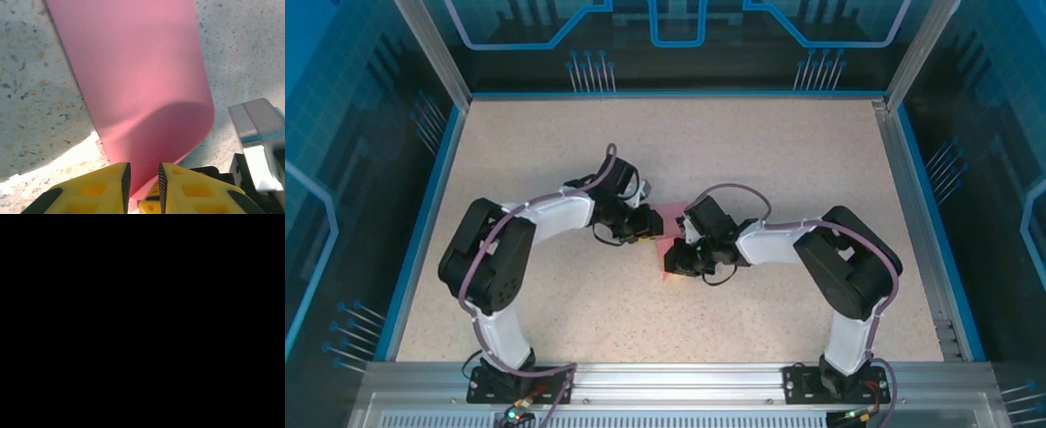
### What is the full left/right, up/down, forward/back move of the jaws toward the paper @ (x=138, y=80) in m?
left: 0.005, up: 0.036, forward: 0.044

